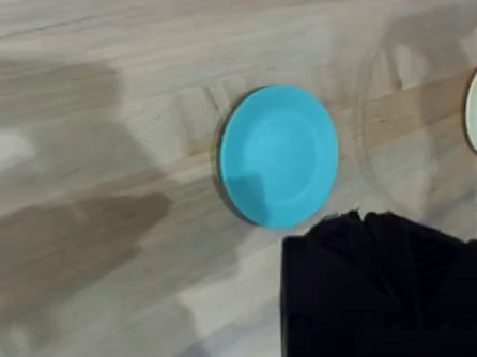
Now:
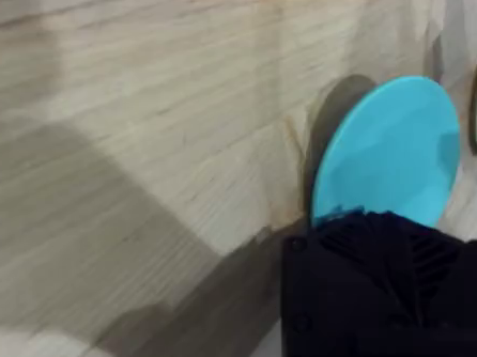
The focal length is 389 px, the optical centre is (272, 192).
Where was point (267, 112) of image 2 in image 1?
[188, 80]
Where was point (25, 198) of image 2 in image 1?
[38, 98]
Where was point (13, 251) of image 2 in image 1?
[32, 119]
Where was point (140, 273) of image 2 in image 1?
[93, 148]
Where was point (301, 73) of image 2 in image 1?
[218, 60]
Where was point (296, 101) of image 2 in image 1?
[214, 76]
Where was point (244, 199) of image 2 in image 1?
[167, 127]
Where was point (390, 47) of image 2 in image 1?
[321, 48]
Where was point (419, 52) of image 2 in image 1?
[364, 54]
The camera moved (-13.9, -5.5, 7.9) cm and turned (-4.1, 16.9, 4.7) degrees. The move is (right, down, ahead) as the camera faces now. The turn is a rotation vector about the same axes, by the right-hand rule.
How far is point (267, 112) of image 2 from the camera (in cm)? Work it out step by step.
Match in image 1: (188, 80)
Lens distortion: small
Without the rotation = (188, 80) rotated by (4.1, -16.9, -4.7) degrees = (39, 46)
Parallax in x = 39 - 267 = -228 px
Pixels from centre = 39 - 272 = -233 px
Depth = (focal length * move right - pixels from centre * move ahead) / parallax = (389 * (-13.9) - (-233) * 7.9) / (-228) = (-5407.1 - (-1840.7)) / (-228) = -3566.4 / (-228) = 15.6 cm
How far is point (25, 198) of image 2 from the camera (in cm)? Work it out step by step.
Match in image 1: (38, 98)
Lens distortion: small
Without the rotation = (38, 98) rotated by (4.1, -16.9, -4.7) degrees = (-179, 67)
Parallax in x = -179 - 25 = -204 px
Pixels from centre = -179 - 272 = -451 px
Depth = (focal length * move right - pixels from centre * move ahead) / parallax = (389 * (-13.9) - (-451) * 7.9) / (-204) = (-5407.1 - (-3562.9)) / (-204) = -1844.2 / (-204) = 9.0 cm
